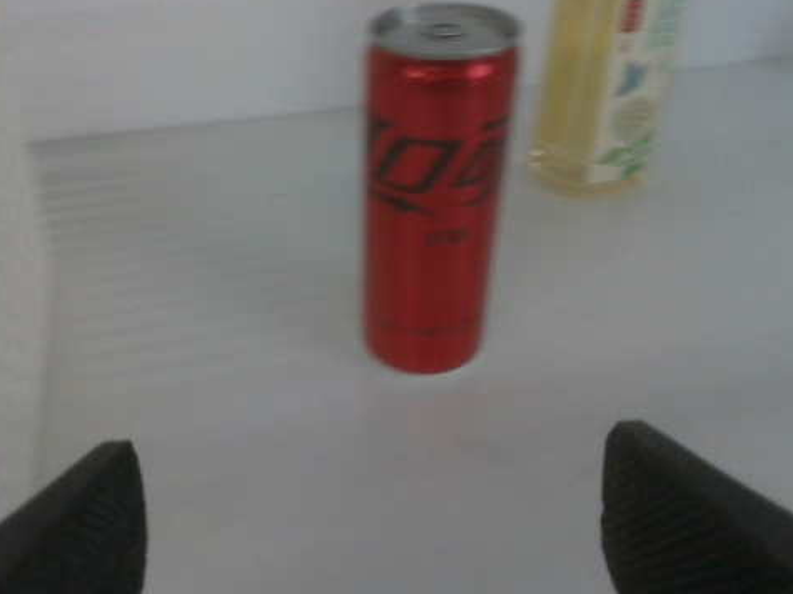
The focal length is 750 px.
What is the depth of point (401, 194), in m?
0.277
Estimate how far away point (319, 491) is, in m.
0.284
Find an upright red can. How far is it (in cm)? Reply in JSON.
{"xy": [438, 186], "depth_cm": 27.2}
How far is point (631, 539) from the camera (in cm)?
10.8
